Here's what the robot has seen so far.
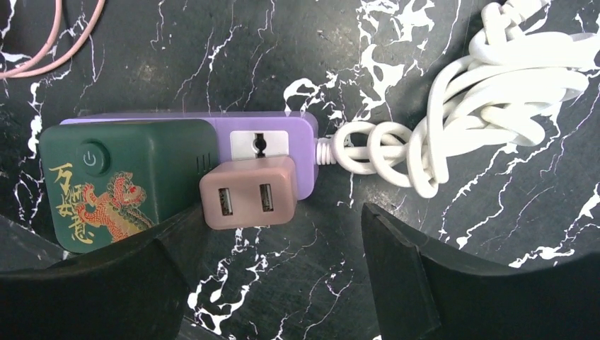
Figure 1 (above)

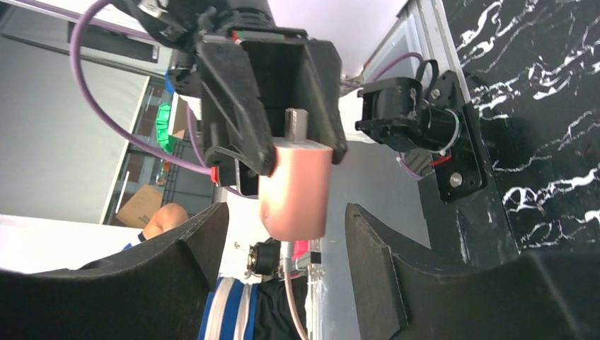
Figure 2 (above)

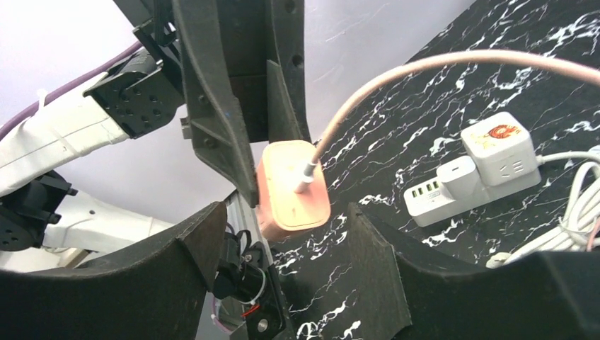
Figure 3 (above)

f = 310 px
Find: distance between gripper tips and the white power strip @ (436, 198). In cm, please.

32.2

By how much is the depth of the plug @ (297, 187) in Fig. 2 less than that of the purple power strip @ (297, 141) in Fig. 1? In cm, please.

3.8

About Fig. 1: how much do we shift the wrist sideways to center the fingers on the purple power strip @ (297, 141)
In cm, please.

right: 0.7

